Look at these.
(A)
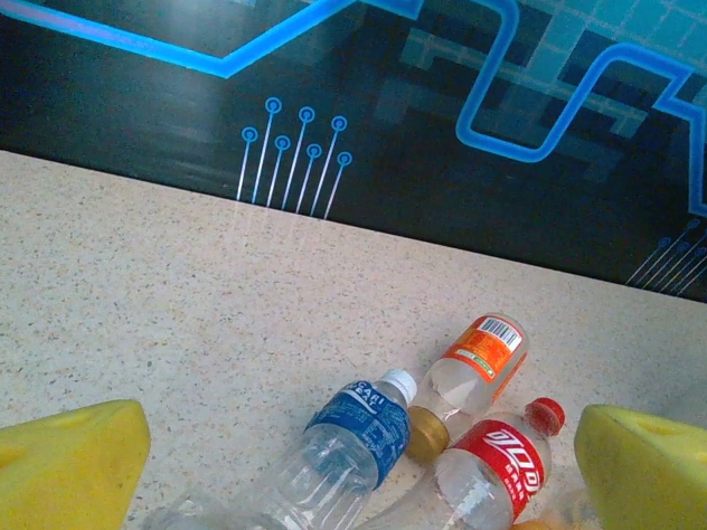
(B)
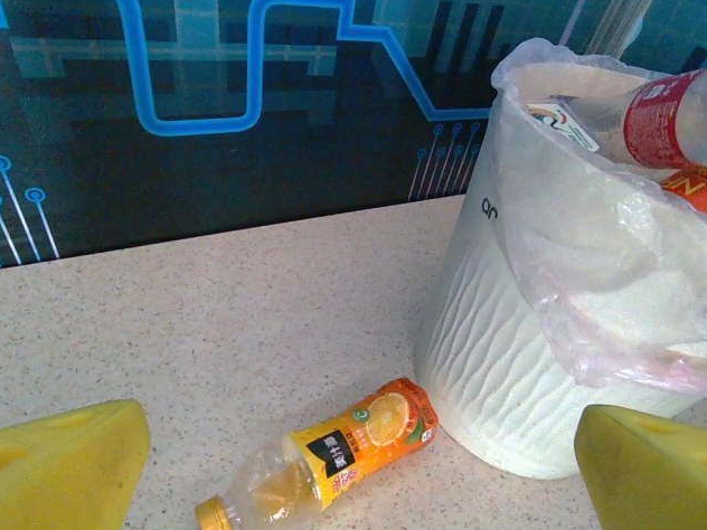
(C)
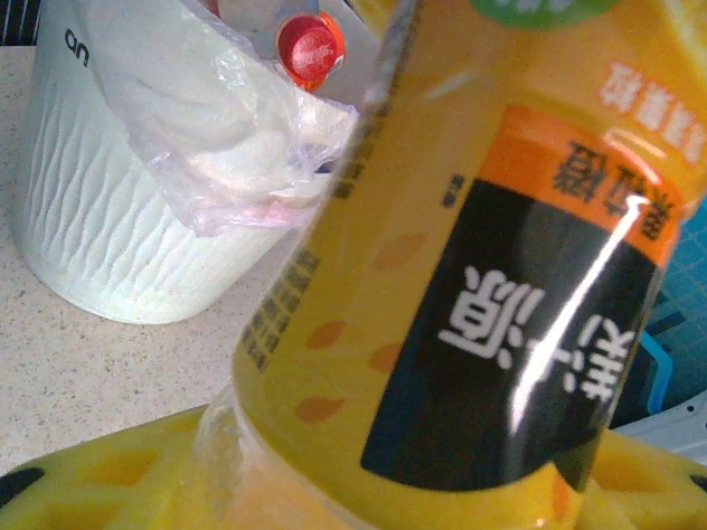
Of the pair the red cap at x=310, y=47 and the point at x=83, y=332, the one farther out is the point at x=83, y=332.
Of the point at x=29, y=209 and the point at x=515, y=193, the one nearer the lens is the point at x=515, y=193.
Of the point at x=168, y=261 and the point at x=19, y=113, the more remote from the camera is the point at x=19, y=113.
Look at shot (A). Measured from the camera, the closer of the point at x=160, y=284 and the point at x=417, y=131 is the point at x=160, y=284.
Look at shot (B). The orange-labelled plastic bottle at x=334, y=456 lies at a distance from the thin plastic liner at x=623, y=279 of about 23.6 centimeters.
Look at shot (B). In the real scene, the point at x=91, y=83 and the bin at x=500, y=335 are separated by 42.8 centimeters, point to point.
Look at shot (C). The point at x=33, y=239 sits 35.7 centimeters from the camera.
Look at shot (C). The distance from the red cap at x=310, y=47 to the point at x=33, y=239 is 29.0 centimeters.
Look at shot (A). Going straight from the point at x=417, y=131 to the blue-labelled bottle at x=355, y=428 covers 34.8 centimeters.
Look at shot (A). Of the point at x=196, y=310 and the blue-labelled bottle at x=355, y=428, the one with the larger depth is the point at x=196, y=310.
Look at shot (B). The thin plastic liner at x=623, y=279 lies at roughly 21.2 centimeters from the camera.
